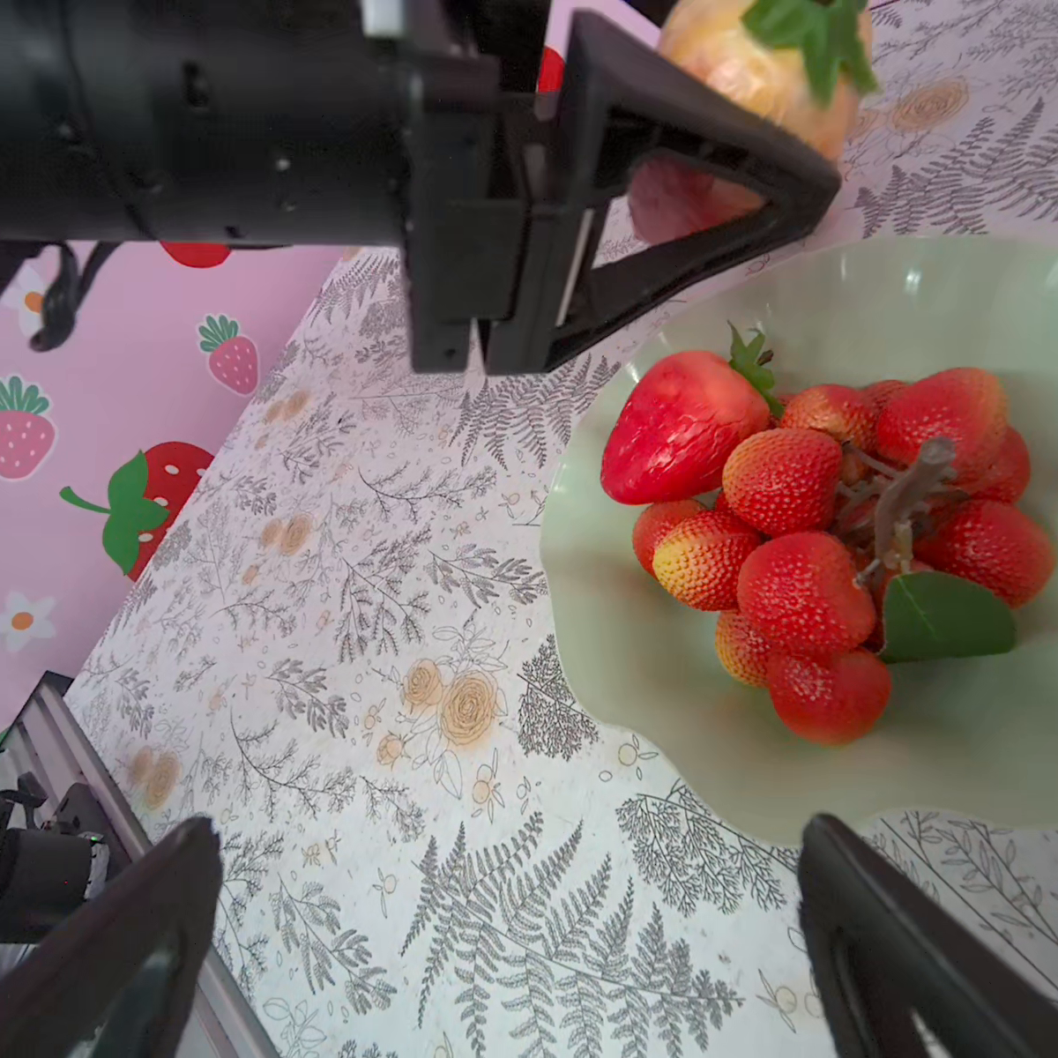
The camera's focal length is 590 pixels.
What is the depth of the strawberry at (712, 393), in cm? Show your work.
Real size ≈ 9.1 cm
Edge pixels: (620, 502), (762, 335)
Size in pixels = √((762 - 620)² + (502 - 335)²) = 219 px
Distance = focal length × real size / size in pixels = 590 × 9.1 / 219 = 24.5 cm
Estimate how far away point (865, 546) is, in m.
0.198
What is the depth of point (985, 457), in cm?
19.5
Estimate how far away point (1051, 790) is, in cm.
15.4
